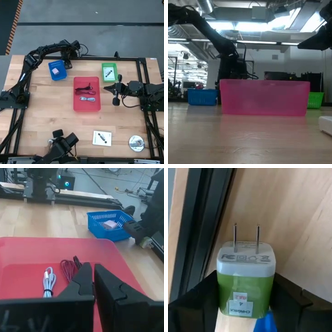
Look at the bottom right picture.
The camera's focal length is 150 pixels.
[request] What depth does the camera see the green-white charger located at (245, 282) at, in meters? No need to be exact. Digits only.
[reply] 0.08
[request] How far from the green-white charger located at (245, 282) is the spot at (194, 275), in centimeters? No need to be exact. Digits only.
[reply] 5
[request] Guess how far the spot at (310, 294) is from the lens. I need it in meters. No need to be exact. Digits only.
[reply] 0.07
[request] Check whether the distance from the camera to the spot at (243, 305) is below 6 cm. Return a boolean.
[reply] False
